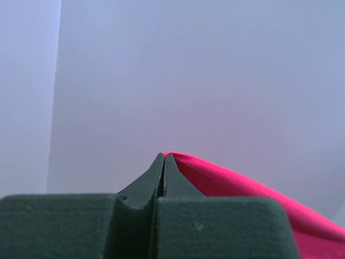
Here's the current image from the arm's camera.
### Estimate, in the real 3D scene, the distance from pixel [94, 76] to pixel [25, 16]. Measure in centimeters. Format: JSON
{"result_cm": 20.8}

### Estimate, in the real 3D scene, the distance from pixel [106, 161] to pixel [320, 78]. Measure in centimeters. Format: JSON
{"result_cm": 75.2}

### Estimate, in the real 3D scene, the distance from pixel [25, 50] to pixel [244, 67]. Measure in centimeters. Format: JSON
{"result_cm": 55.6}

